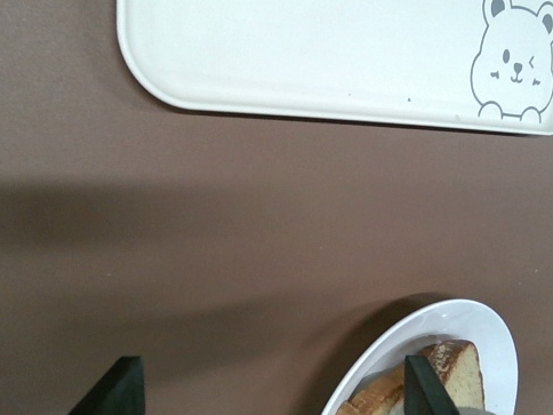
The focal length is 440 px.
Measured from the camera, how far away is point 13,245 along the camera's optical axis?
203mm

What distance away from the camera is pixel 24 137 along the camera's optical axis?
19.8cm

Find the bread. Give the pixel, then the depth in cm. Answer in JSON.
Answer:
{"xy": [454, 370], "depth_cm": 28.4}

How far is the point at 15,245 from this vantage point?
0.20 metres

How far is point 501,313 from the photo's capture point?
398 millimetres

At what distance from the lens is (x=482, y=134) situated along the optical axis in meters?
0.34

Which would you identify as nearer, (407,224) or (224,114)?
(224,114)

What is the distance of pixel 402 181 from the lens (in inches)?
12.15

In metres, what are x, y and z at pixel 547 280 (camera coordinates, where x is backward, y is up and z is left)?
(-0.429, -0.074, -0.273)

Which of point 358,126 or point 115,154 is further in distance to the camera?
point 358,126

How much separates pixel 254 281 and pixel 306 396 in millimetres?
96

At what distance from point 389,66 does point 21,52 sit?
20.4cm

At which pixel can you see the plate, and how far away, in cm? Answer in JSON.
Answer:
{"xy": [437, 319], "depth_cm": 31.7}

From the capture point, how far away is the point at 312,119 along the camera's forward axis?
26.5 cm

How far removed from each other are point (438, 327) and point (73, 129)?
0.900 ft

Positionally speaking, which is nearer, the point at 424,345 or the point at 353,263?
the point at 353,263

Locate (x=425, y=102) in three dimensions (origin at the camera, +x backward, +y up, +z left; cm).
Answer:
(-30.2, 7.4, -10.4)

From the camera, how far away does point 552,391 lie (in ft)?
1.56

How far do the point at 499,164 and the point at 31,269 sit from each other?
0.34 m
